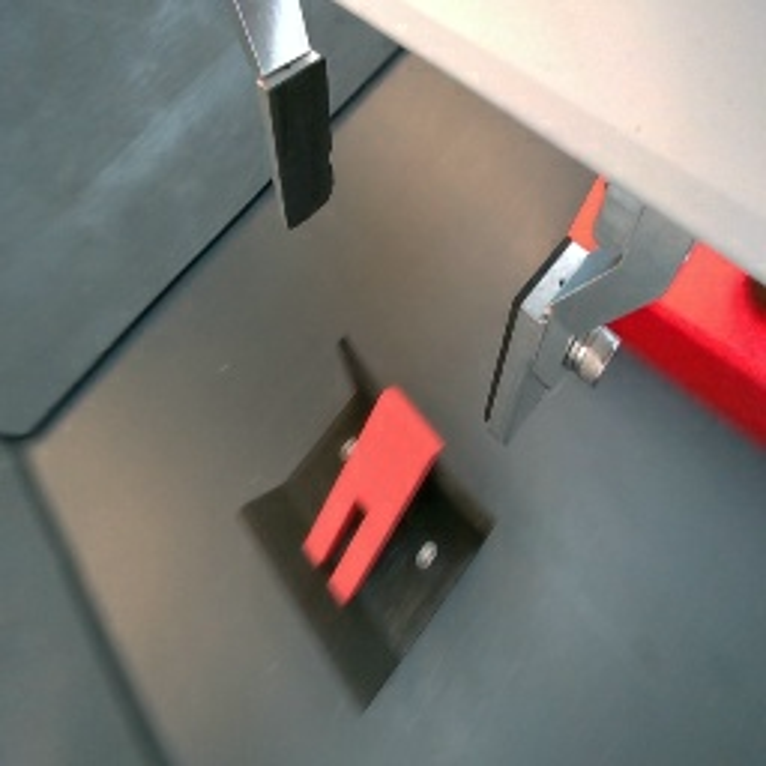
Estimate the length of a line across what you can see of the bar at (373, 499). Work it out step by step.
Physical size ≈ 4.5 cm
Opposite edges: (338, 479), (403, 516)
Size in the image = √((403 − 338)² + (516 − 479)²) = 75 px
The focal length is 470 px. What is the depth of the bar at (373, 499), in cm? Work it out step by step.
Distance from the camera = focal length × physical size ÷ size in the image = 470 × 4.5 ÷ 75 = 28.2 cm
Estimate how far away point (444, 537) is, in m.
0.310
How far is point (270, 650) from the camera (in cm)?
31.1
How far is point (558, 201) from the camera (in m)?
0.376
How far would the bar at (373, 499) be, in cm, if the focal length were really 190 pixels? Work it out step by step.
Distance from the camera = focal length × physical size ÷ size in the image = 190 × 4.5 ÷ 75 = 11.4 cm
